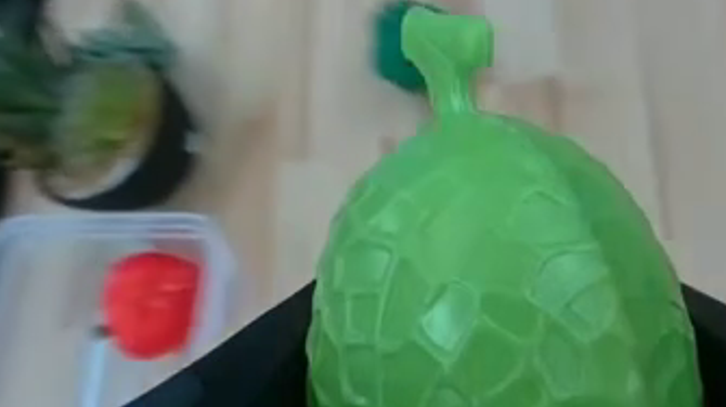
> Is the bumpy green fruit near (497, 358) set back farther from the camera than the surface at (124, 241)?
no
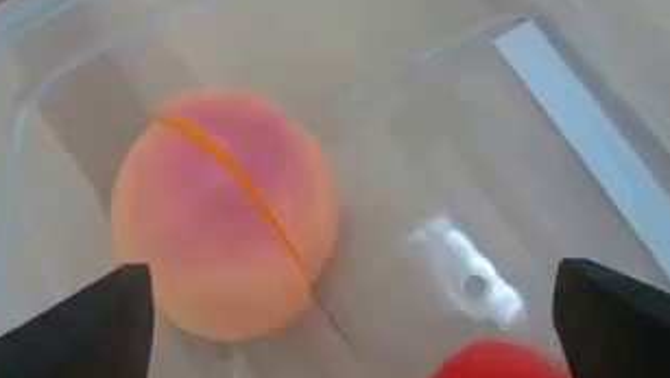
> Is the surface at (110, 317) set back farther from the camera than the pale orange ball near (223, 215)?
no
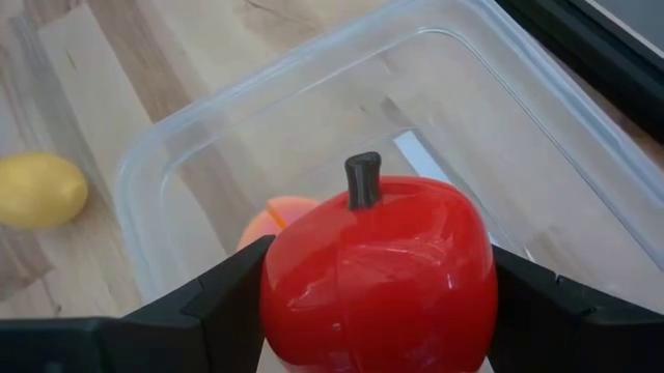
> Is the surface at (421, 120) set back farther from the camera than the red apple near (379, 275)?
yes
